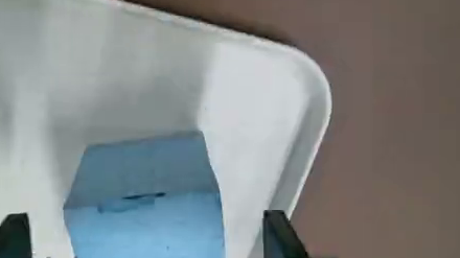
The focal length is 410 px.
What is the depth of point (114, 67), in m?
0.197
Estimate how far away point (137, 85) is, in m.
0.200
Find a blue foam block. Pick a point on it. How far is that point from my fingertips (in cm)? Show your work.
Where the fingertips would meet: pixel (150, 219), depth ≈ 15.6 cm
Blue foam block: pixel (142, 207), depth ≈ 15.4 cm
Ahead = object depth − fingertip depth = 15.4 − 15.6 = -0.2 cm
Right of the fingertips ≈ -0.3 cm
Down from the fingertips ≈ -0.5 cm
Straight-line distance = √(ahead² + right² + down²) = √((-0.2)² + (-0.3)² + (-0.5)²) = 0.6 cm
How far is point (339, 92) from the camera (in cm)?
20.6
